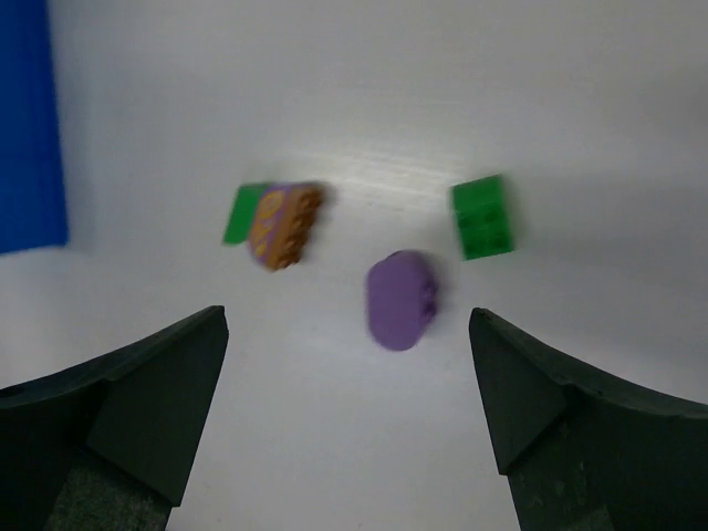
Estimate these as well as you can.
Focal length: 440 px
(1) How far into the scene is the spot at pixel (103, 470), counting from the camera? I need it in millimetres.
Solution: It's about 80 millimetres away.
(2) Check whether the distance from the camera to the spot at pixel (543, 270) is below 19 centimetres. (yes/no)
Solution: No
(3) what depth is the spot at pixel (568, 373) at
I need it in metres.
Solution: 0.088 metres.
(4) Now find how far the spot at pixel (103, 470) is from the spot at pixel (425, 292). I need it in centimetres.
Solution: It comes to 21.3 centimetres.
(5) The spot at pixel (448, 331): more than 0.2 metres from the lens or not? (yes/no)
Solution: Yes
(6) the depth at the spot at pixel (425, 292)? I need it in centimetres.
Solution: Depth: 27.4 centimetres.
